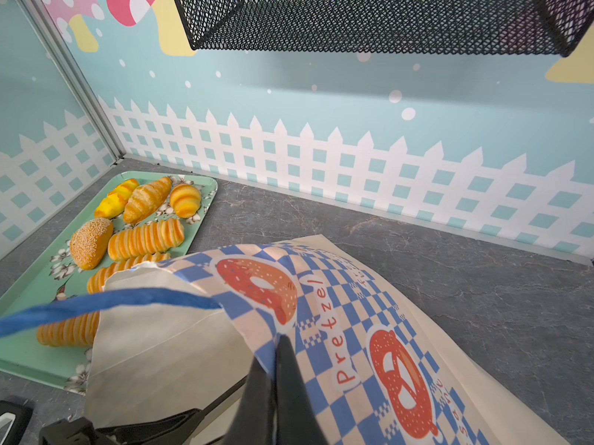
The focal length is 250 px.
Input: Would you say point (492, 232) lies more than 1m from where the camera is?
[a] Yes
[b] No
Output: [b]
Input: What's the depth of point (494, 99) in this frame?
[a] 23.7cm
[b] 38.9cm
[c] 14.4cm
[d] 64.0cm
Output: [b]
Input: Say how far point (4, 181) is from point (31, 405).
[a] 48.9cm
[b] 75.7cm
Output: [a]
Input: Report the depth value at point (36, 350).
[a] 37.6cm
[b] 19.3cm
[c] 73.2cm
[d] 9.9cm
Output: [a]
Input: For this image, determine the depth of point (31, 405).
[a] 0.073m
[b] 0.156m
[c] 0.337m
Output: [c]
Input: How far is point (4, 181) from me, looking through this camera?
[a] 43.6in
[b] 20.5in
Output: [b]
